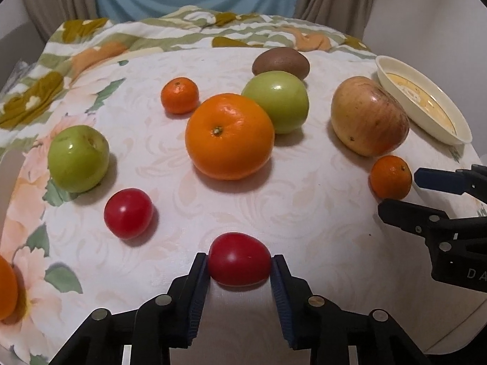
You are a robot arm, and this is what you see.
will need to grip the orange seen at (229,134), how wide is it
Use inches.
2.1 in.
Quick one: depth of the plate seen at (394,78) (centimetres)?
25.5 cm.
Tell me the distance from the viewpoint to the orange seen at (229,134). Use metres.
0.119 m.
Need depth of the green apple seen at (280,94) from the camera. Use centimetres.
13.5 cm.
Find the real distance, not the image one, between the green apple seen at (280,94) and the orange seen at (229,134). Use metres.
0.052 m.
